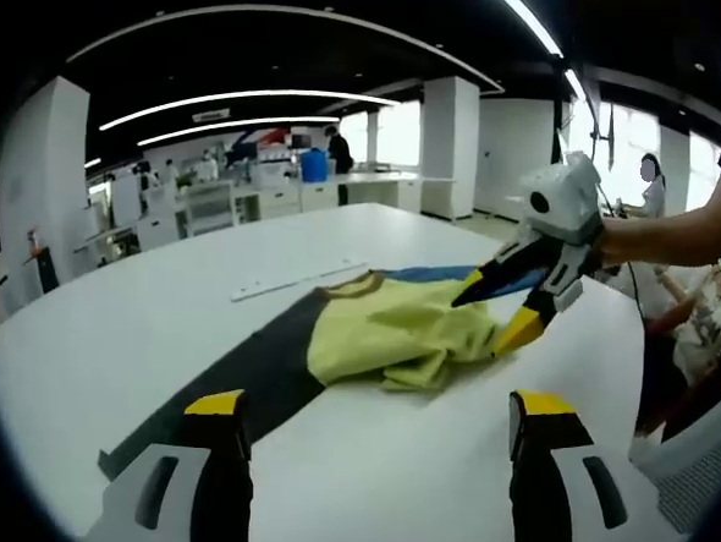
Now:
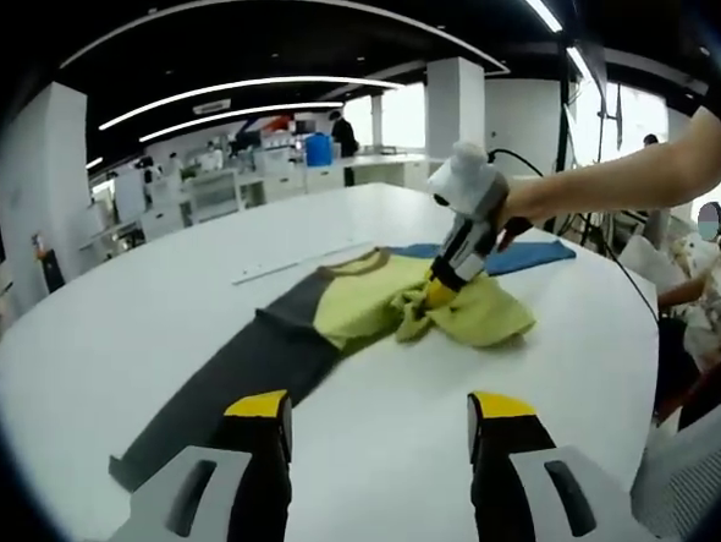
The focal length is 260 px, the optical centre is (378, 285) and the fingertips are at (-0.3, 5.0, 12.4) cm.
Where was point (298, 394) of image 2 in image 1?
[292, 411]
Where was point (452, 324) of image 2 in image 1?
[440, 348]
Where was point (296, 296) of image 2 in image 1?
[293, 316]
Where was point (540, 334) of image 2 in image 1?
[523, 356]
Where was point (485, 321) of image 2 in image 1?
[469, 343]
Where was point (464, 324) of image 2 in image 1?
[451, 348]
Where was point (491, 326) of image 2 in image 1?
[475, 348]
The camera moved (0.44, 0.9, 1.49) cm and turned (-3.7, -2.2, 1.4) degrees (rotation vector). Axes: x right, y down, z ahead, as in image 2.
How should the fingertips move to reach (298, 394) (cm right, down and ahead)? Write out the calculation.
Same point in image 1: (292, 411)
Lens distortion: too large to triangulate
Depth by eye ≈ 22.4 cm
Right of the camera ≈ -7.6 cm
Down from the camera ≈ 10.4 cm
Offset = (right, down, depth) − fingertips = (-7.6, 10.4, 22.4) − (-0.3, 5.0, 12.4) = (-7.3, 5.4, 10.0) cm
Between the fingers? no
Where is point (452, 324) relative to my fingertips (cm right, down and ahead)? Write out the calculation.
Same point in image 1: (440, 348)
Lens distortion: small
Corrected for the turn = (440, 348) rotated by (3.7, 2.2, -1.4) degrees = (451, 329)
Parallax in y = 329 − 324 = 5 px, too small to triangulate
Depth by eye ≈ 28.3 cm
Right of the camera ≈ 8.4 cm
Down from the camera ≈ 4.4 cm
Offset = (right, down, depth) − fingertips = (8.4, 4.4, 28.3) − (-0.3, 5.0, 12.4) = (8.7, -0.6, 15.9) cm
Between the fingers? no
